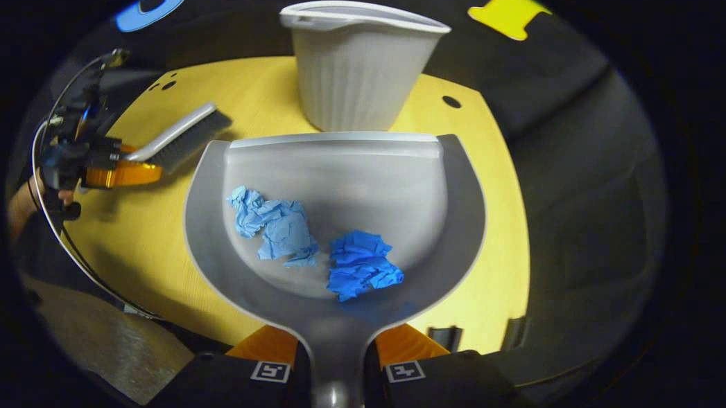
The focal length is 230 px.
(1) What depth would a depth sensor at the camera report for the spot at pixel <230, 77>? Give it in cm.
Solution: 47.4 cm
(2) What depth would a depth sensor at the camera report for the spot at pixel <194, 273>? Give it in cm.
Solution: 25.5 cm
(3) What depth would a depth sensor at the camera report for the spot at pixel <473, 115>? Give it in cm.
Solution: 53.0 cm
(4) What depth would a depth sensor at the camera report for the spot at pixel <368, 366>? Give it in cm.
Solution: 7.0 cm
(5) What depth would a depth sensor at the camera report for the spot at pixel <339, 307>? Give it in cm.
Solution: 12.6 cm
